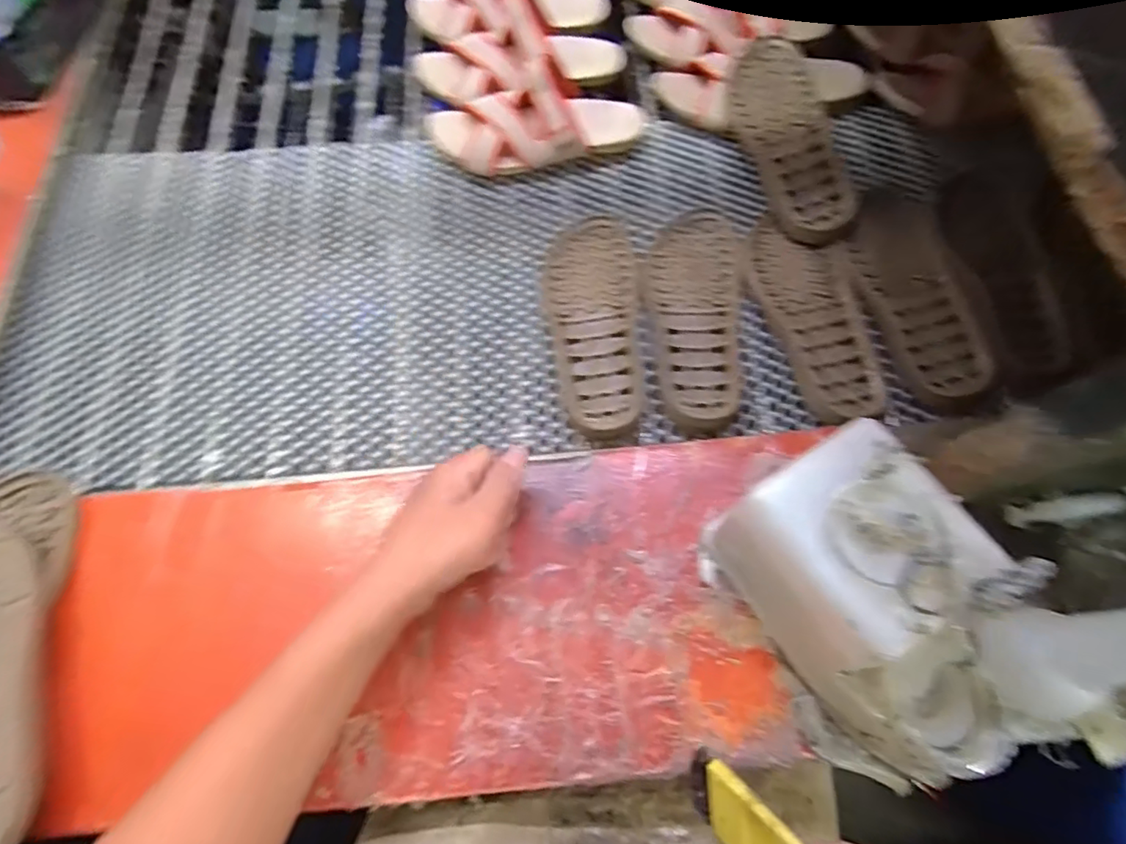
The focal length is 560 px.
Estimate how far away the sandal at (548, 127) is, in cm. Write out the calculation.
Edges: (436, 149), (635, 105)
Physical size ≈ 22.4 cm
Size in pixels = sqrt((635 - 436)^2 + (149 - 105)^2) = 204 px
Distance from the camera = focal length * physical size / size in pixels = 560 * 22.4 / 204 = 61.5 cm
